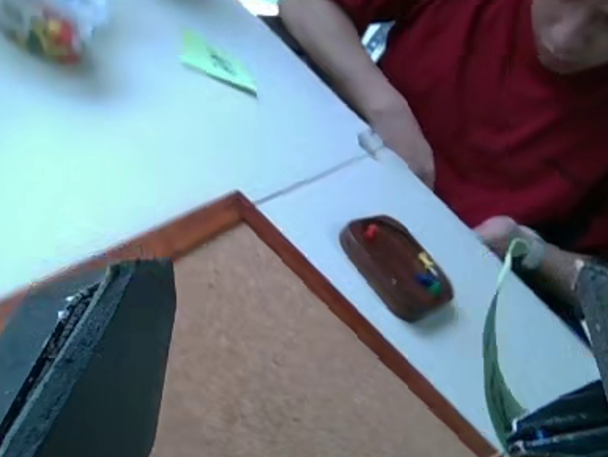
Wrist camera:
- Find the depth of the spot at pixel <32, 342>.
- 0.069 meters or so.
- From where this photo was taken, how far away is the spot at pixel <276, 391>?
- I'd say 0.289 meters.
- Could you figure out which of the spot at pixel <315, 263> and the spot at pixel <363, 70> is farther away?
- The spot at pixel <363, 70> is deeper.
